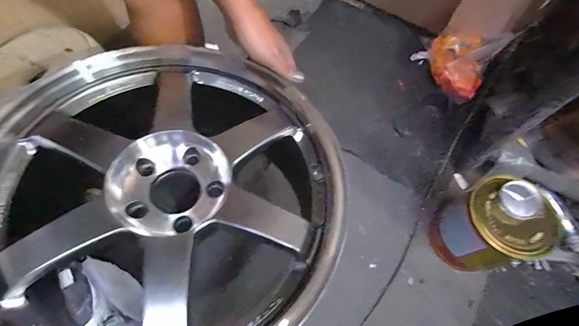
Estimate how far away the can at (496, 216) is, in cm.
66.0
